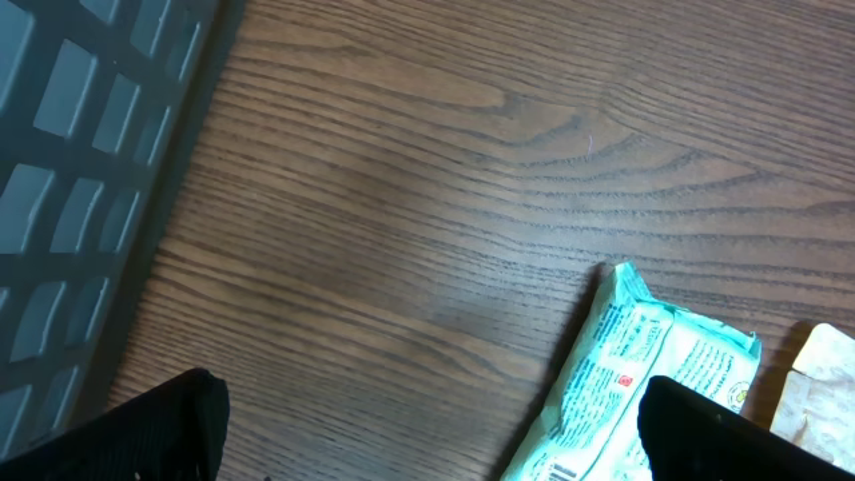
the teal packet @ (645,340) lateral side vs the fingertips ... right
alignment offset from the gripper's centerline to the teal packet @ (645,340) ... right 92 millimetres, down 45 millimetres
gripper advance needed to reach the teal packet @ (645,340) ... 74 millimetres
